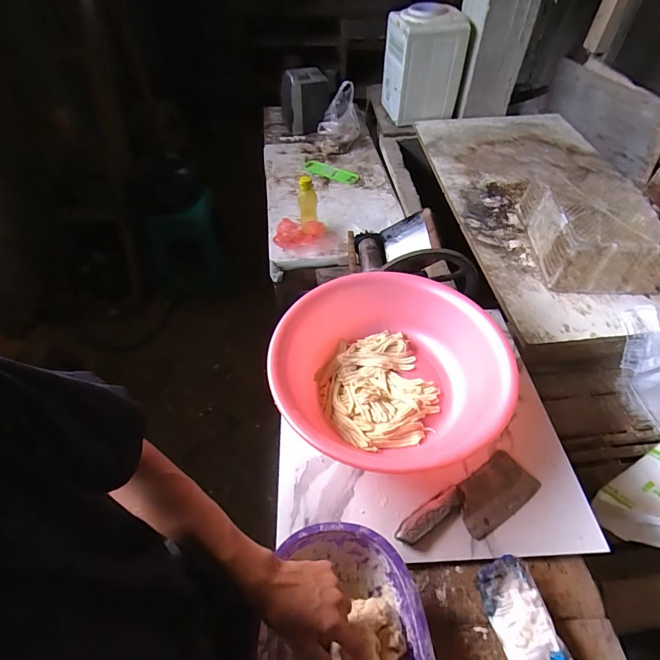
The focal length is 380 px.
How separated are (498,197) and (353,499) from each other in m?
1.427

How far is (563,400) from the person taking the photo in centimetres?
116.7

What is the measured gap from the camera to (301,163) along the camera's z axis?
5.980ft

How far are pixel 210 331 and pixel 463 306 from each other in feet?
4.603

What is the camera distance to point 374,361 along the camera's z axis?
2.513 ft

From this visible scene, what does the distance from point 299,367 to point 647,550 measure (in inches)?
36.14

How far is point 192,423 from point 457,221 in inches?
54.27

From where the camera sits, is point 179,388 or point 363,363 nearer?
point 363,363

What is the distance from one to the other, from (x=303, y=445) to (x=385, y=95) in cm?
216.6

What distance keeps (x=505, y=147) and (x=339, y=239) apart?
107.5 centimetres

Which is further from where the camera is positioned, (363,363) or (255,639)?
(363,363)

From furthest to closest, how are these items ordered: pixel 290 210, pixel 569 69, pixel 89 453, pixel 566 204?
pixel 569 69
pixel 290 210
pixel 566 204
pixel 89 453

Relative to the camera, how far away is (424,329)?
0.790 meters

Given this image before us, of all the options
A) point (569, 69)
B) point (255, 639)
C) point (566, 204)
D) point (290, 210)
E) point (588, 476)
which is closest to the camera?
point (255, 639)

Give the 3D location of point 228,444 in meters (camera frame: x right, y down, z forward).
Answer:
(-0.425, 0.479, 1.582)

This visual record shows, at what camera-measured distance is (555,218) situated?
48.69 inches

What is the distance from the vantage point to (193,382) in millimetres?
1722

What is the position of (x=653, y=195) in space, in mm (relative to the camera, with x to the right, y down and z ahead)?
(1313, -547, 1539)

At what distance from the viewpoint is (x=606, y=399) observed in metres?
1.151

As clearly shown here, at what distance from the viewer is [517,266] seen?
130.6 cm

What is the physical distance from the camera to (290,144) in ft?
6.354

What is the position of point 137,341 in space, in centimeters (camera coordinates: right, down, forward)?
(-98.0, 6.0, 193.2)

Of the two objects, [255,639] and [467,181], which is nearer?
[255,639]
